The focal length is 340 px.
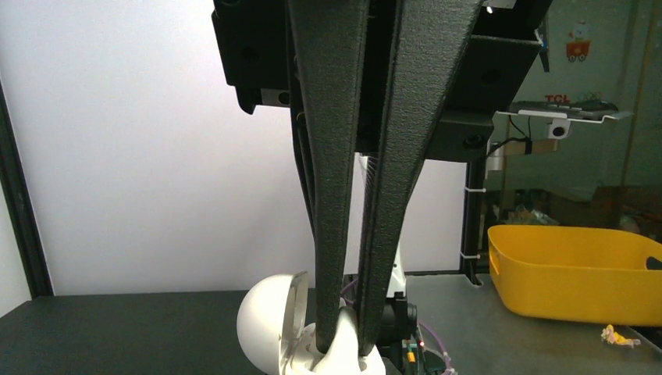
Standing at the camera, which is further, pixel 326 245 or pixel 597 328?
pixel 597 328

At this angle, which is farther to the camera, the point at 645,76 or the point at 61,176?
the point at 645,76

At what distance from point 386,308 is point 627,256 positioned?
627 mm

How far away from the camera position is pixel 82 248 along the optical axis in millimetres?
790

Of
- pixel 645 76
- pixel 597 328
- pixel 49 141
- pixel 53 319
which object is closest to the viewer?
pixel 597 328

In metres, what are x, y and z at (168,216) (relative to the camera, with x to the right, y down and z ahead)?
(-0.380, 0.059, 0.777)

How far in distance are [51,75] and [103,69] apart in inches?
4.29

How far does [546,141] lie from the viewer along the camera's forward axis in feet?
2.592

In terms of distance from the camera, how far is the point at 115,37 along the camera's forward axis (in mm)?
686

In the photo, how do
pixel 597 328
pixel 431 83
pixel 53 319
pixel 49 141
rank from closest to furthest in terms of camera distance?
pixel 431 83, pixel 597 328, pixel 53 319, pixel 49 141

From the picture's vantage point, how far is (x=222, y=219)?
781 millimetres

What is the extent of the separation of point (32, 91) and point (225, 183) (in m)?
0.437

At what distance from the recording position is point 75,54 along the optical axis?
0.691m

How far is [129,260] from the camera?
79.8 cm

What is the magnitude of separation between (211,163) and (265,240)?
21.2 cm

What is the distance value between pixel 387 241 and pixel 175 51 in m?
0.763

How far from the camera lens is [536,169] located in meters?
2.654

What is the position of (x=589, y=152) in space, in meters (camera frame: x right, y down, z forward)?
(1.982, -0.293, 2.610)

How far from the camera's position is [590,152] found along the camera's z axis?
261.0cm

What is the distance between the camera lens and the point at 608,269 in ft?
1.875

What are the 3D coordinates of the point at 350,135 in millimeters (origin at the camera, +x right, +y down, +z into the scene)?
(3, -12, 73)

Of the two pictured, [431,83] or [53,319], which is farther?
[53,319]

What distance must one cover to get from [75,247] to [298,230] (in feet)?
1.724
